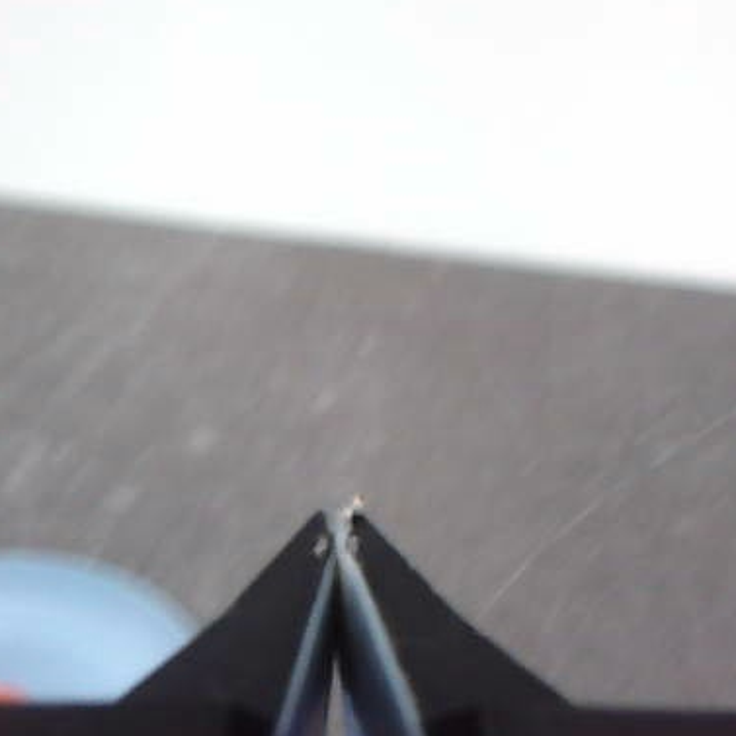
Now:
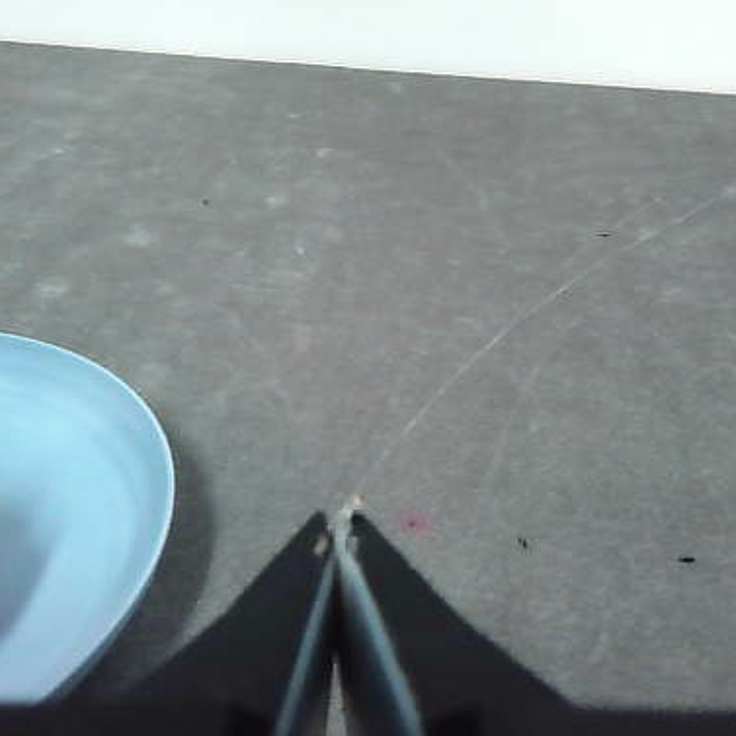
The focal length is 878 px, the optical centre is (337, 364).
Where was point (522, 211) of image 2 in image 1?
[549, 421]
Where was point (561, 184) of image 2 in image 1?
[587, 390]
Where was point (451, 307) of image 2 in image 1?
[480, 531]
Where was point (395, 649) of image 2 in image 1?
on the gripper
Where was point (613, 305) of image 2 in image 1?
[630, 535]
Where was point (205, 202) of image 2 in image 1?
[261, 400]
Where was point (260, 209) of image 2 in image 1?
[310, 410]
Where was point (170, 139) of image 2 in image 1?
[231, 326]
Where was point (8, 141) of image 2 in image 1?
[87, 325]
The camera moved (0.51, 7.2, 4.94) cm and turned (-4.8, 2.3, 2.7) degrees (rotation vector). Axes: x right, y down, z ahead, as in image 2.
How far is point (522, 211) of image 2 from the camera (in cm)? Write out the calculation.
In image 1: (549, 421)
Lens distortion: small
Corrected for the turn = (549, 421) rotated by (4.8, -2.3, -2.7) degrees = (512, 338)
Shift in y = 338 - 211 = 127 px
Pixels from centre = 338 - 364 = -26 px
Depth = (focal length * move down - pixels from centre * move ahead) / shift = (878 * 7.2 - (-26) * 4.94) / 127 = (6321.6 - (-128.44)) / 127 = 6450.04 / 127 = 50.8 cm
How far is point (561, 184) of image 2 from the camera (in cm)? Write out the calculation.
In image 1: (587, 390)
Lens distortion: small
Corrected for the turn = (587, 390) rotated by (4.8, -2.3, -2.7) degrees = (549, 306)
Shift in y = 306 - 184 = 122 px
Pixels from centre = 306 - 364 = -58 px
Depth = (focal length * move down - pixels from centre * move ahead) / shift = (878 * 7.2 - (-58) * 4.94) / 122 = (6321.6 - (-286.52)) / 122 = 6608.12 / 122 = 54.2 cm
